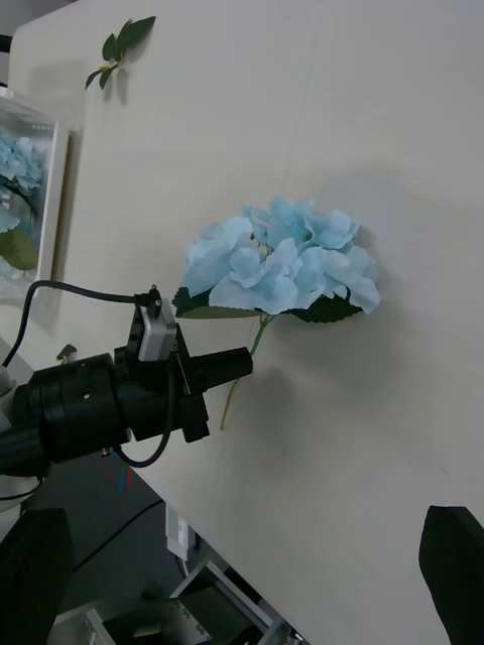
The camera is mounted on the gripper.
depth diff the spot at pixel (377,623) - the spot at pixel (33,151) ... -40.9 cm
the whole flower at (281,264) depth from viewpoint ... 29.6 cm
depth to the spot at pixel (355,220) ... 36.3 cm
